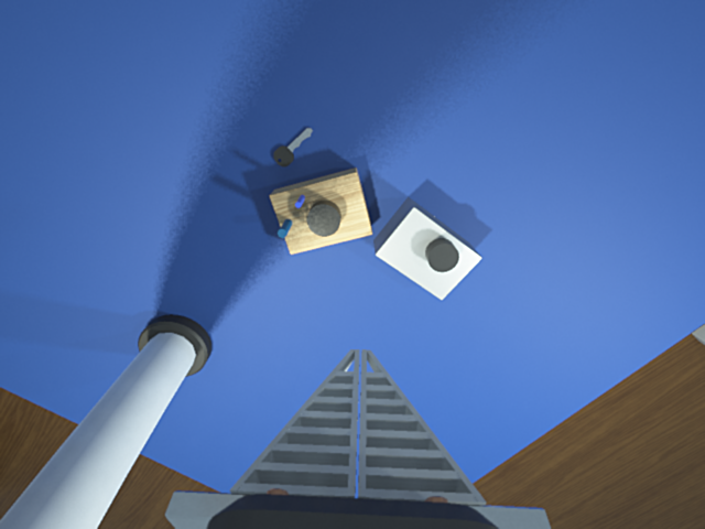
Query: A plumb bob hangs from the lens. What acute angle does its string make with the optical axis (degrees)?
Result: 24
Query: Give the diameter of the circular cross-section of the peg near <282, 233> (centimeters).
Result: 0.9
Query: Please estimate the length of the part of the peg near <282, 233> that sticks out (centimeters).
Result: 3.5
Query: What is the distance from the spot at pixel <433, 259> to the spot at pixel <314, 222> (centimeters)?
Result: 12.8
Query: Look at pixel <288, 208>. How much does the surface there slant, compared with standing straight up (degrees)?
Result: 90
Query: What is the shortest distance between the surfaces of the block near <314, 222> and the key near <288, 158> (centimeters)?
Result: 2.1
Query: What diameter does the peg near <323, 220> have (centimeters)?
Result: 3.4
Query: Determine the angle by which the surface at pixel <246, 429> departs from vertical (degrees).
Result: 90
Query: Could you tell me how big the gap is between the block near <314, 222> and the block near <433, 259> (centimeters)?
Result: 1.2
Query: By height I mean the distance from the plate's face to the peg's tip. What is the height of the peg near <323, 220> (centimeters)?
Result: 1.9
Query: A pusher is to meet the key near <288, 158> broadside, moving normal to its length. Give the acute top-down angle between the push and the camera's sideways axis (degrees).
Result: 49
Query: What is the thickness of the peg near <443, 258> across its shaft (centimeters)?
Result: 3.2
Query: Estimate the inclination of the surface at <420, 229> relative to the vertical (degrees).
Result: 90
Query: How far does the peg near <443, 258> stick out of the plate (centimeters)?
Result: 1.7
